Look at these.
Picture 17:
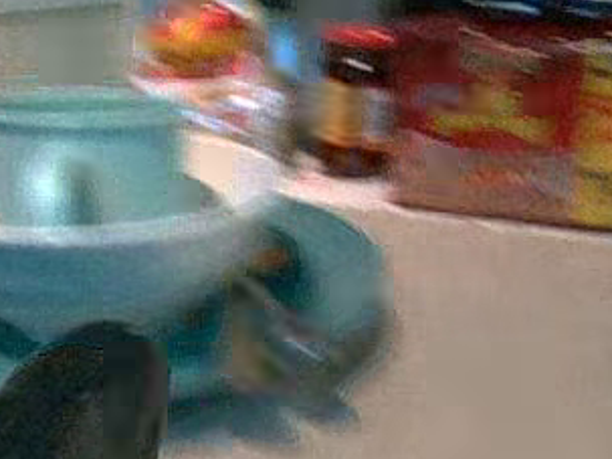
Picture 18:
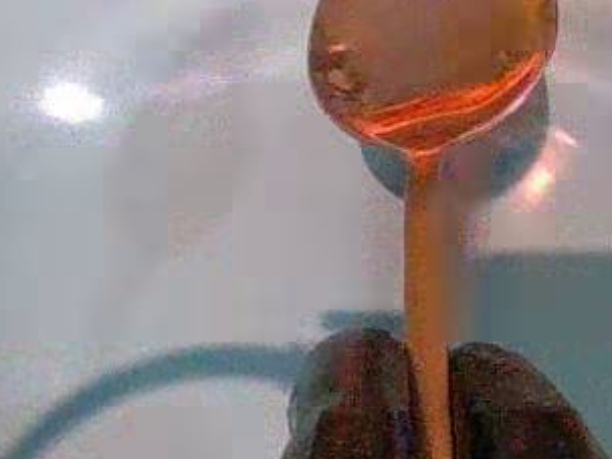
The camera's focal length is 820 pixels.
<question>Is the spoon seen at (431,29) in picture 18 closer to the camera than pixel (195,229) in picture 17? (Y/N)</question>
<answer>Y</answer>
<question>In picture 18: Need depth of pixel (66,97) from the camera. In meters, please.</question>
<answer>0.167 m</answer>
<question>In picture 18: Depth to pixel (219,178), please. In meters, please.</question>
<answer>0.163 m</answer>
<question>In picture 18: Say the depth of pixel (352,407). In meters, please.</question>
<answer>0.076 m</answer>
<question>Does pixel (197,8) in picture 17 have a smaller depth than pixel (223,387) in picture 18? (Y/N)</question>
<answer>N</answer>
